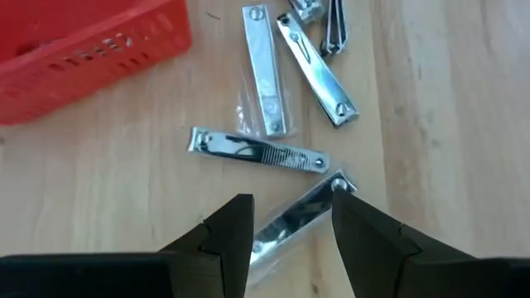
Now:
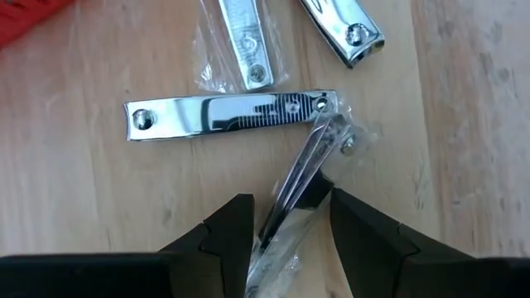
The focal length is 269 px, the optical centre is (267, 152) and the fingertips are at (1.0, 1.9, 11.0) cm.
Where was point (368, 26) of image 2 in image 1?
[349, 105]
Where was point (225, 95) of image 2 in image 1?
[253, 138]
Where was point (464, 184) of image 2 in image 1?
[409, 213]
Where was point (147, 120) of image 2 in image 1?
[203, 140]
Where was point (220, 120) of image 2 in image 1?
[249, 155]
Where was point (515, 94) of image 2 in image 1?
[441, 156]
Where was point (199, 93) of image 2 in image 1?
[233, 135]
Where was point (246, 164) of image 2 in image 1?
[262, 189]
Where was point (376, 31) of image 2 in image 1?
[354, 109]
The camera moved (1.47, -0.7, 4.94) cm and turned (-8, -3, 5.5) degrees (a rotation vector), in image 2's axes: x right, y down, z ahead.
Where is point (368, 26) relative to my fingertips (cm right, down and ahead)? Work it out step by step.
Match in image 1: (349, 105)
Lens distortion: small
Corrected for the turn = (349, 105) rotated by (8, 3, -5.5) degrees = (361, 55)
Disparity in y = 55 - 26 = 29 px
Pixels from centre = 55 - 152 = -97 px
Depth = (focal length × move down - pixels from centre × move ahead) / disparity = (269 × (-0.7) - (-97) × 4.94) / 29 = (-188.3 - (-479.18)) / 29 = 290.88 / 29 = 10.0 cm
Right of the camera = (x - centre x) × depth / focal length = (368 - 267) × 10.0 / 269 = 3.8 cm
Down from the camera = (y - centre y) × depth / focal length = (26 - 152) × 10.0 / 269 = -4.7 cm
Offset = (right, down, depth) - fingertips = (3.8, -4.7, 10.0) - (1.0, 1.9, 11.0) = (2.8, -6.6, -1.0) cm
Between the fingers? no
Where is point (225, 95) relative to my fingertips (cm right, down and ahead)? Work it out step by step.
Match in image 1: (253, 138)
Lens distortion: small
Corrected for the turn = (253, 138) rotated by (8, 3, -5.5) degrees = (264, 101)
Disparity in x = 264 - 225 = 39 px
Pixels from centre = 264 - 267 = -3 px
Depth = (focal length × move right - pixels from centre × move ahead) / disparity = (269 × 1.47 - (-3) × 4.94) / 39 = (395.43 - (-14.82)) / 39 = 410.25 / 39 = 10.5 cm
Right of the camera = (x - centre x) × depth / focal length = (225 - 267) × 10.5 / 269 = -1.6 cm
Down from the camera = (y - centre y) × depth / focal length = (95 - 152) × 10.5 / 269 = -2.2 cm
Offset = (right, down, depth) - fingertips = (-1.6, -2.2, 10.5) - (1.0, 1.9, 11.0) = (-2.6, -4.1, -0.5) cm
Between the fingers? no
